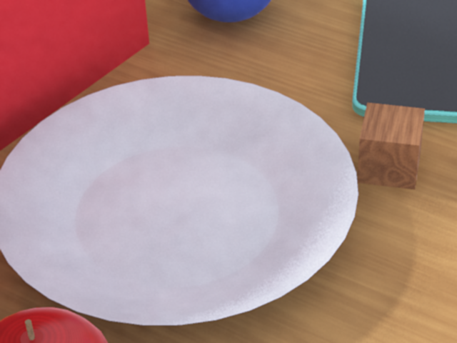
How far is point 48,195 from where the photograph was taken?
615mm

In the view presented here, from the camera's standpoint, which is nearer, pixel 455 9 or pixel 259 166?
pixel 259 166

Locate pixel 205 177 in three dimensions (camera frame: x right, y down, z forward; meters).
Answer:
(-0.013, 0.003, 0.632)

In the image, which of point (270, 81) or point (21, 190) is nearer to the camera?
point (21, 190)

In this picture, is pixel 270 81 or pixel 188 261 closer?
pixel 188 261

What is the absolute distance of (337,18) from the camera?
75.1cm

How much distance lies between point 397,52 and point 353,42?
3.6cm

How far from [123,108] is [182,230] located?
3.83 inches

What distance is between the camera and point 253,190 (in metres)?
0.622

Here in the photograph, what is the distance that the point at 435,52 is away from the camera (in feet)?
2.311

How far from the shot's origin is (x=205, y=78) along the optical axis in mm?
667

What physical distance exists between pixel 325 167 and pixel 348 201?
0.112ft

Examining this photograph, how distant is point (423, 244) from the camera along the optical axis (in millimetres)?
592

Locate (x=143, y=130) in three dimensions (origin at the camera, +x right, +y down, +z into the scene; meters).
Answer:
(-0.049, -0.024, 0.656)

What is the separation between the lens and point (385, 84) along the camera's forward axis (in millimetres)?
682

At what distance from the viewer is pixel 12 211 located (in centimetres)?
59.4

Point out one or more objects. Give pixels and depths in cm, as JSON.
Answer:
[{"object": "plate", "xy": [175, 200], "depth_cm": 61.8}]

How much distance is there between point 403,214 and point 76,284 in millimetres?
180
